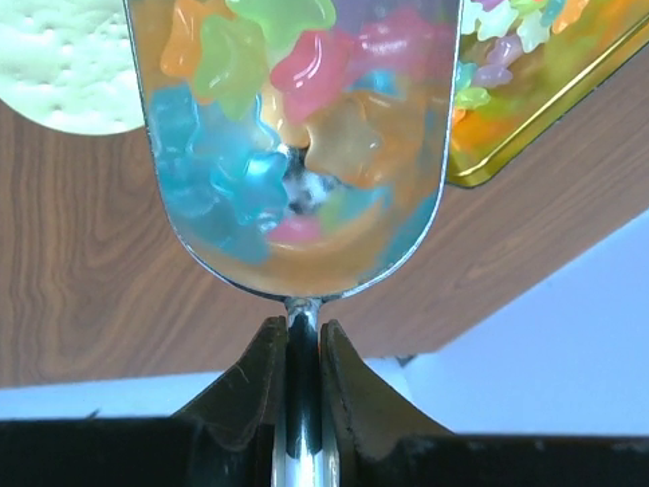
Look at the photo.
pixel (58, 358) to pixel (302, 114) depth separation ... 0.325 meters
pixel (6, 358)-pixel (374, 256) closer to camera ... pixel (374, 256)
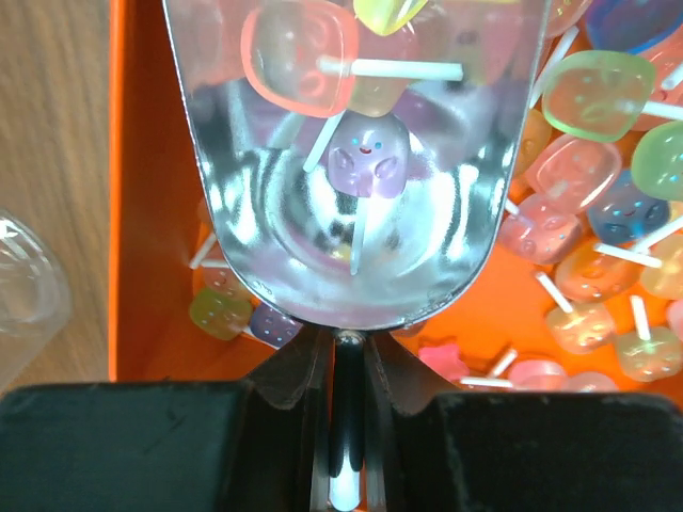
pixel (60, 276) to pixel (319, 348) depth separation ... 0.069 meters
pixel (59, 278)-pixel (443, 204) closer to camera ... pixel (443, 204)
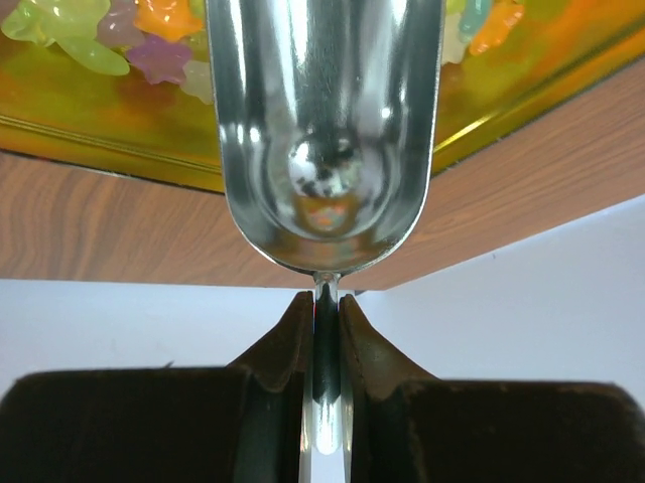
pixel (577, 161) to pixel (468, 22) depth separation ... 0.151 meters
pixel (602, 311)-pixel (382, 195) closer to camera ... pixel (382, 195)
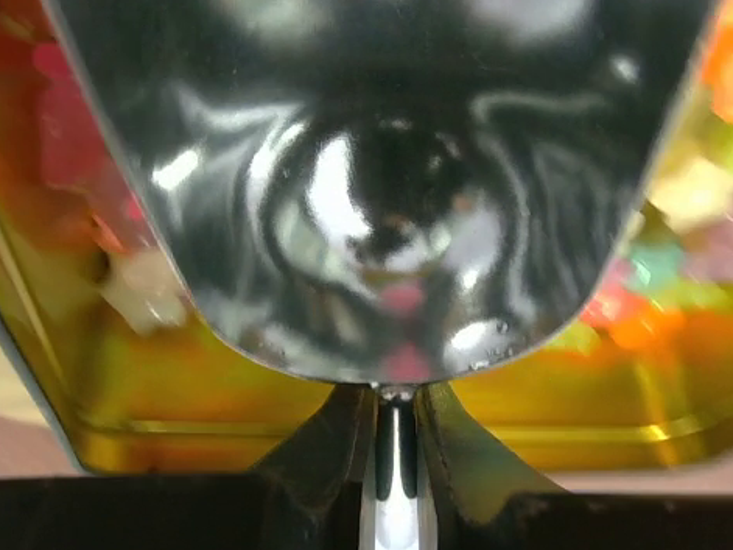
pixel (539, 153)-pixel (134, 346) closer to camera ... pixel (539, 153)
